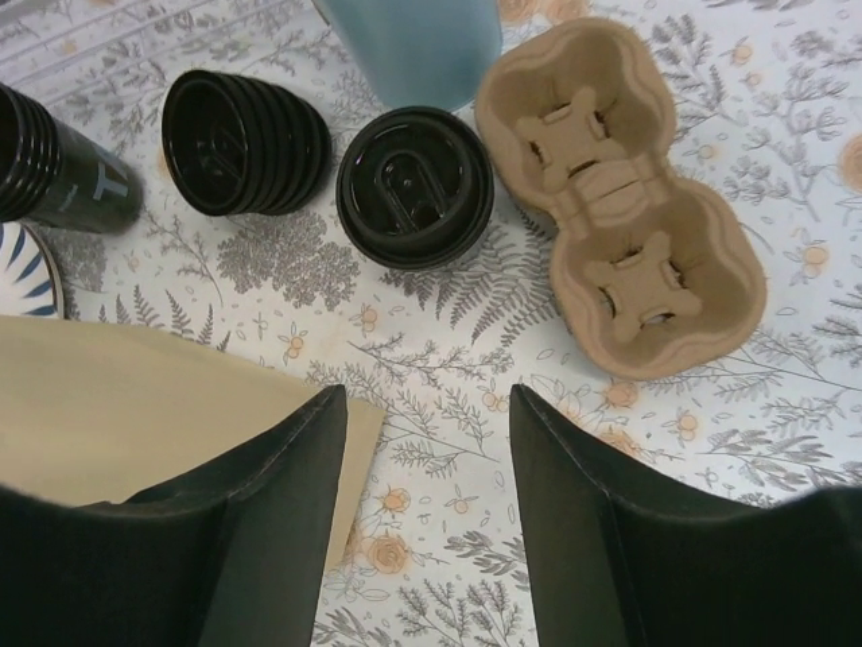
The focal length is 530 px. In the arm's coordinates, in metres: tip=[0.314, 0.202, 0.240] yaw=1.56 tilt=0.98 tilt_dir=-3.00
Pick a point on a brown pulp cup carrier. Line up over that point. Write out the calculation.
Brown pulp cup carrier: at (660, 283)
Going straight down, the gripper lands at: (503, 386)
Gap right in the picture ≈ 0.100 m
Gap up in the picture ≈ 0.064 m
Picture right, in the arm's axes = (cos(yaw), sin(yaw)) = (cos(1.56), sin(1.56)) = (0.011, 1.000)
Picture up, in the arm's axes = (-sin(yaw), cos(yaw)) = (-1.000, 0.011)
Move = gap right × picture right + gap up × picture up = 0.100 × (0.011, 1.000) + 0.064 × (-1.000, 0.011) = (-0.063, 0.101) m
Goal = tip + move = (0.314, 0.202) + (-0.063, 0.101) = (0.251, 0.303) m
Length of the move = √((-0.063)² + 0.101²) = 0.119 m
Lined up already (within 0.02 m)? 0.119 ≥ 0.02, so no
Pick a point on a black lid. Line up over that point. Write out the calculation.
Black lid: at (414, 189)
Going straight down, the gripper lands at: (503, 386)
Gap right in the picture ≈ -0.036 m
Gap up in the picture ≈ 0.105 m
Picture right, in the arm's axes = (cos(yaw), sin(yaw)) = (cos(1.56), sin(1.56)) = (0.011, 1.000)
Picture up, in the arm's axes = (-sin(yaw), cos(yaw)) = (-1.000, 0.011)
Move = gap right × picture right + gap up × picture up = -0.036 × (0.011, 1.000) + 0.105 × (-1.000, 0.011) = (-0.105, -0.035) m
Goal = tip + move = (0.314, 0.202) + (-0.105, -0.035) = (0.209, 0.167) m
Length of the move = √((-0.105)² + (-0.035)²) = 0.111 m
Lined up already (within 0.02 m)? 0.111 ≥ 0.02, so no
